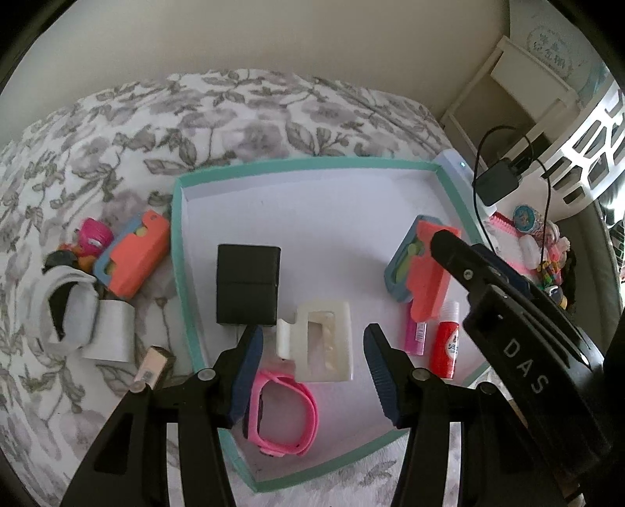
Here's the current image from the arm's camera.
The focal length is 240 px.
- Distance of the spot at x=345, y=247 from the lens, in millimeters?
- 203 mm
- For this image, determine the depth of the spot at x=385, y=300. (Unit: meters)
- 0.195 m
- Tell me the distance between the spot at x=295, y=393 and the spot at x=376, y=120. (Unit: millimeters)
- 356 mm
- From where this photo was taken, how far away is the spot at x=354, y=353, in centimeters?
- 17.3 cm
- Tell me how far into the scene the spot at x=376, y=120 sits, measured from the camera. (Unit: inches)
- 11.7 in
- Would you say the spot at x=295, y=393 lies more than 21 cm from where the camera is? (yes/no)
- no
